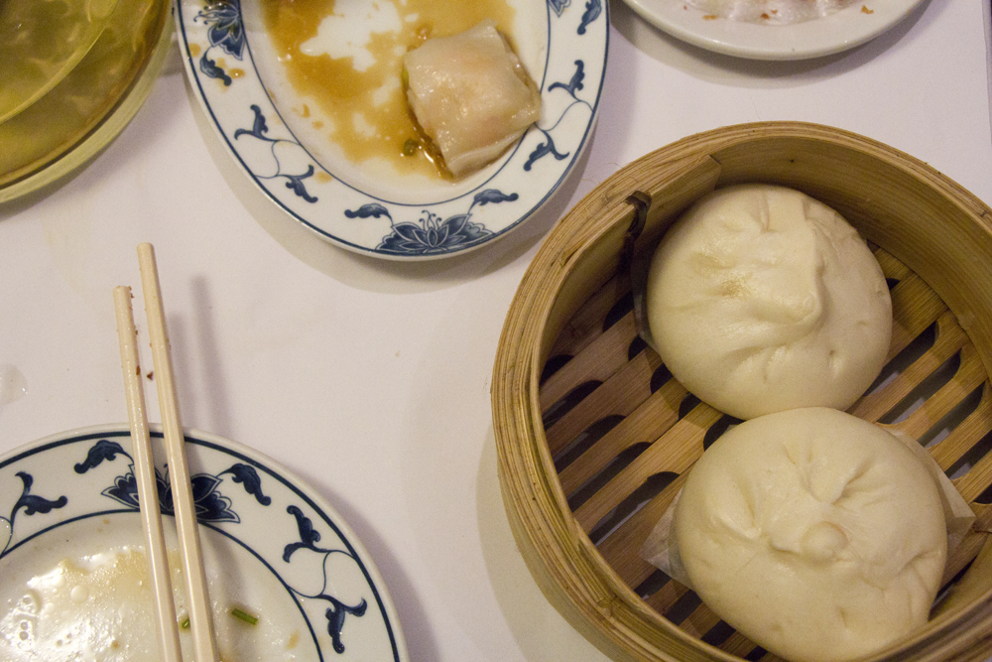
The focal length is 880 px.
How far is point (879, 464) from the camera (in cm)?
30.0
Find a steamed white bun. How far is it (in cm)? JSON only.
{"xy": [769, 304], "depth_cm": 31.1}
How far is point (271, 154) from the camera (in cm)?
34.8
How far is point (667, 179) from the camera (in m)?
0.307
